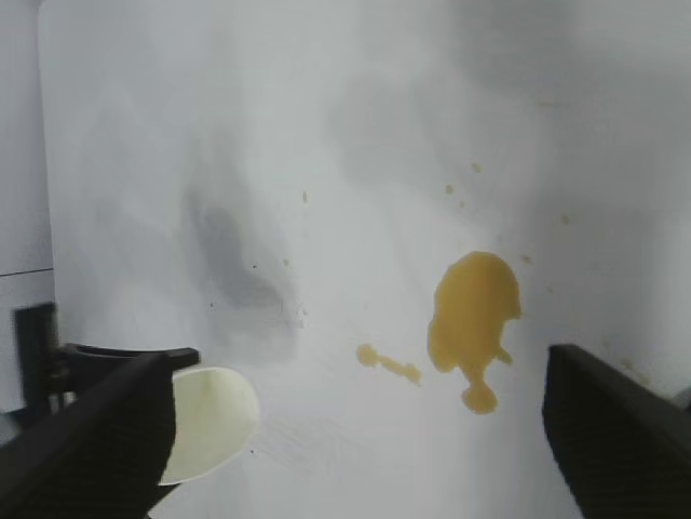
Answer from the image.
Question: Am I right that the point at 119,242 is closer to the camera than the point at 661,318, or not?
A) No B) Yes
Answer: A) No

Question: Tell me the distance between the camera and the point at 137,130.
A) 26.9 cm B) 53.0 cm C) 13.7 cm
Answer: B) 53.0 cm

Question: Depth check: is the point at 358,173 in front of the point at 664,120 from the camera's point of view?
A) Yes B) No
Answer: B) No

Question: Find the depth of the point at 601,460.
A) 6.2 cm B) 9.2 cm
Answer: B) 9.2 cm

Question: Can you estimate how far the point at 119,242 is from the point at 601,460?
A) 57.7 cm B) 30.5 cm C) 16.1 cm
Answer: A) 57.7 cm

Question: From this vantage point, how far off is the point at 468,340?
A) 29.8 cm B) 45.9 cm
Answer: A) 29.8 cm

Question: If you measured straight from the point at 661,318 to the point at 468,340 with a ruler, what would you get?
A) 9.5 cm B) 14.8 cm
Answer: A) 9.5 cm

